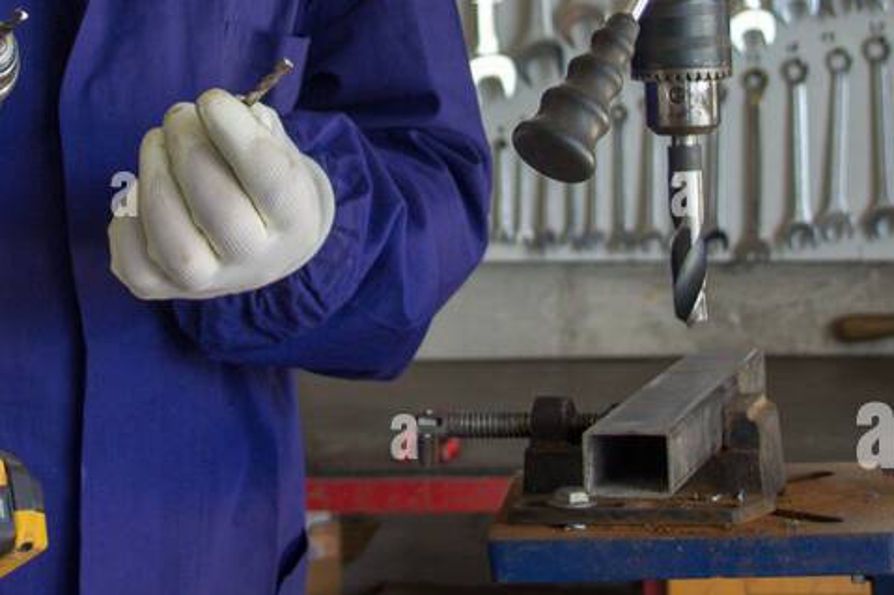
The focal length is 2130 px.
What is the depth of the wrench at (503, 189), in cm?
307.8
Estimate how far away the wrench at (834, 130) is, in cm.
306.4
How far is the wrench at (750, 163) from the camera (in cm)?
307.8
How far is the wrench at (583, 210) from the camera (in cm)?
308.2
